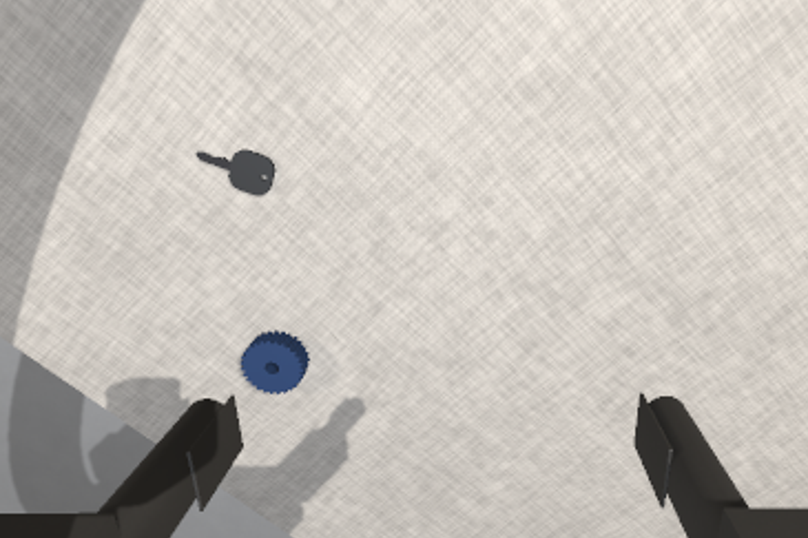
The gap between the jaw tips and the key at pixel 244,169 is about 274 mm.
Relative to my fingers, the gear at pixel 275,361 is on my left.
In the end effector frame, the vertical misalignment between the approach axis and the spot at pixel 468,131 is 51 mm up.
